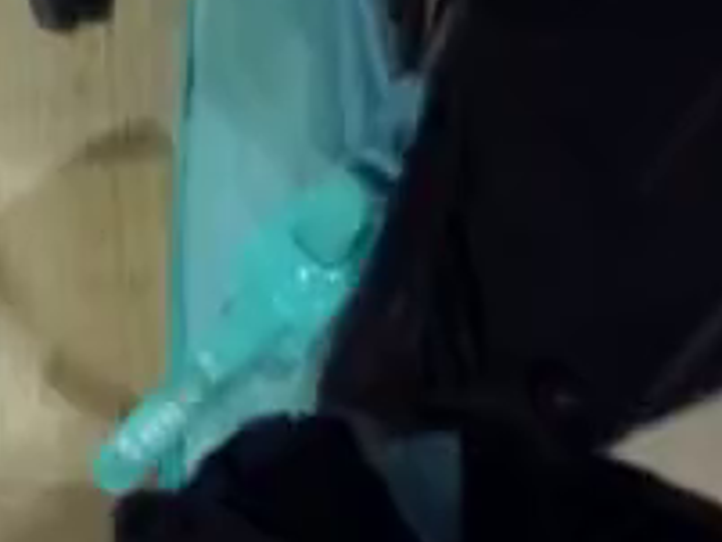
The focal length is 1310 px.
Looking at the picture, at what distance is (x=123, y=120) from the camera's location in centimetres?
29.8

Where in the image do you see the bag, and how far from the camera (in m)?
(278, 80), 0.210 m

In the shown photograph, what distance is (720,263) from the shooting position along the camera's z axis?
3.87 inches

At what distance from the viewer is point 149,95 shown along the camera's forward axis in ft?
0.985

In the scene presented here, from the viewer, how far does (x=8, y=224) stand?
29.0 cm

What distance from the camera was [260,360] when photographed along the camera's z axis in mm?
199

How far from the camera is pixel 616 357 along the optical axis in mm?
110

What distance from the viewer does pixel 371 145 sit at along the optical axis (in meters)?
0.193
